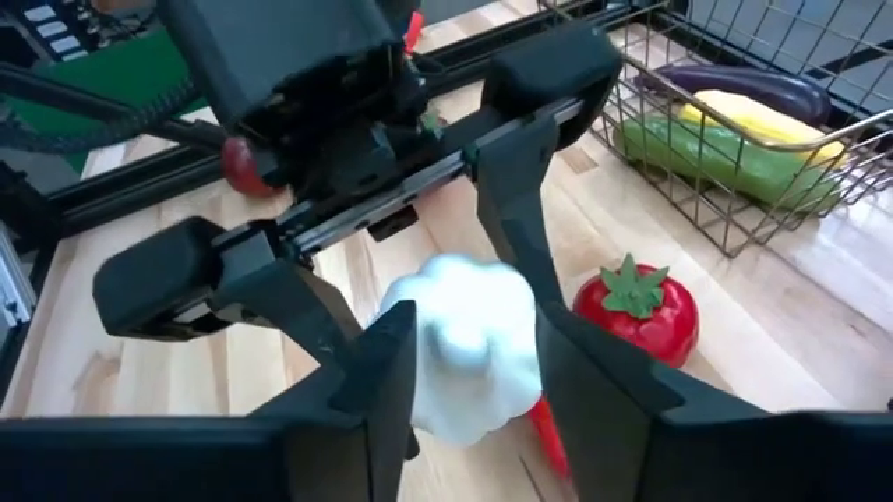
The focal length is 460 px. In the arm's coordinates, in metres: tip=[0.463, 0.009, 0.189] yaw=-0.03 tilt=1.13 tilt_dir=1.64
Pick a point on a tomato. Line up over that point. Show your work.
Tomato: at (638, 310)
Spot straight below the gripper: (499, 369)
Offset right in the picture ≈ 0.069 m
Offset up in the picture ≈ 0.081 m
Picture right, in the arm's axes = (cos(yaw), sin(yaw)) = (cos(-0.03), sin(-0.03)) = (1.000, -0.030)
Picture up, in the arm's axes = (-sin(yaw), cos(yaw)) = (0.030, 1.000)
Move = offset right · picture right + offset up · picture up = 0.069 · (1.000, -0.030) + 0.081 · (0.030, 1.000) = (0.071, 0.079) m
Goal = tip + move = (0.463, 0.009) + (0.071, 0.079) = (0.534, 0.088) m
Distance to move = √(0.071² + 0.079²) = 0.106 m
Lined up already (within 0.02 m)? 0.106 ≥ 0.02, so no
